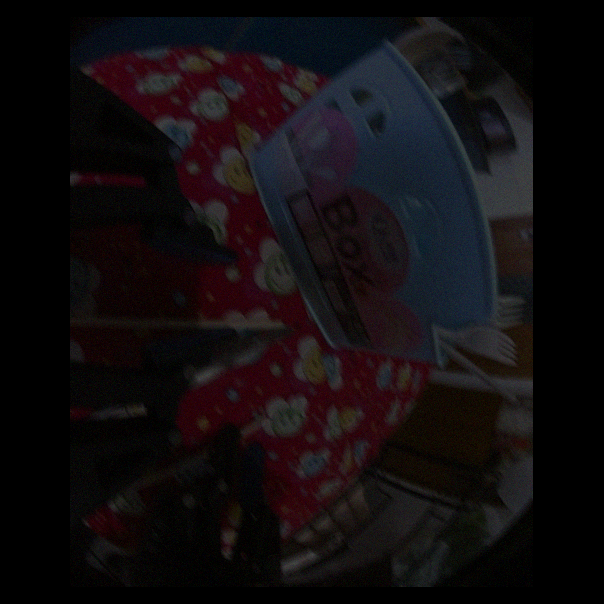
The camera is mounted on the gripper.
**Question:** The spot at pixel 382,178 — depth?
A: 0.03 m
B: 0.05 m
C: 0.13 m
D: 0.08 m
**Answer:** D

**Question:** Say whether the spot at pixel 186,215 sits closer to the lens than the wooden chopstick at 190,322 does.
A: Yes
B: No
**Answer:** A

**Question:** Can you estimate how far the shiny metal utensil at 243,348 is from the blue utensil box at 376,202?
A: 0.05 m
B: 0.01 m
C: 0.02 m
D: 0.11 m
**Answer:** D

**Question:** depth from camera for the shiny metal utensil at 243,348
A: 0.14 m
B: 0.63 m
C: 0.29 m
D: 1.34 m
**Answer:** A

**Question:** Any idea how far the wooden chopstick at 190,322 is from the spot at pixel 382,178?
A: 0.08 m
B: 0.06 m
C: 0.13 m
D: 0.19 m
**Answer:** C

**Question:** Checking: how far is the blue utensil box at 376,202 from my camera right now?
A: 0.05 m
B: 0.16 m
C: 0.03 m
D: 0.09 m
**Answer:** D

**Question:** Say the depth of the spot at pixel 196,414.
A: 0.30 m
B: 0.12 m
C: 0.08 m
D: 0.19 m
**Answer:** B

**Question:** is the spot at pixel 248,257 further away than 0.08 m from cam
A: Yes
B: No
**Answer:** A

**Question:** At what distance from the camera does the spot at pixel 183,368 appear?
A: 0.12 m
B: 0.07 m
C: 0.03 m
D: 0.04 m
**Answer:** B

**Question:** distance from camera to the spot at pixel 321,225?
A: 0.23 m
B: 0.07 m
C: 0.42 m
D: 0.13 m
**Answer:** D

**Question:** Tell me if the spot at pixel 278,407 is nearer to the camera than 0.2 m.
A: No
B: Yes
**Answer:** B

